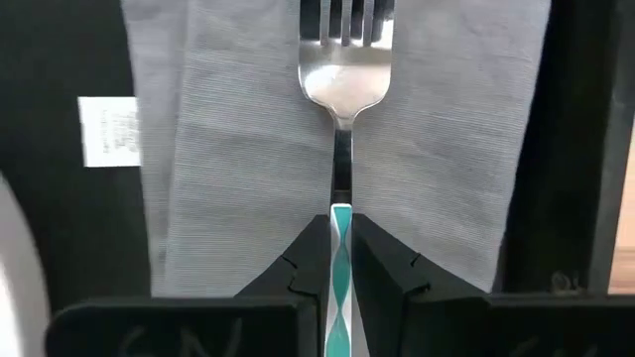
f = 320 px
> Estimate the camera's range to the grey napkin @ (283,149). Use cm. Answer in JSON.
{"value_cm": 11.5}
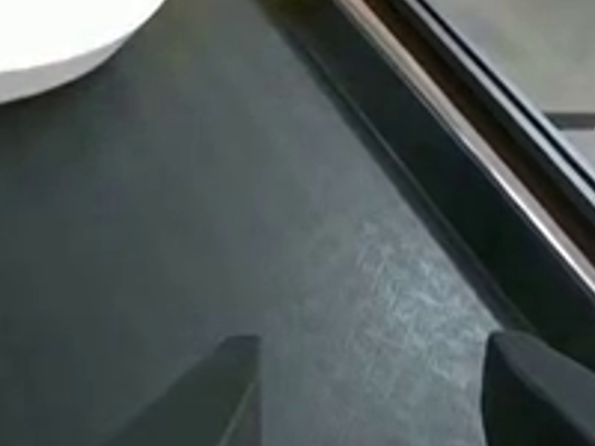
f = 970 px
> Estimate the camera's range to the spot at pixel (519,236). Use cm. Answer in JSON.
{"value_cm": 34.9}
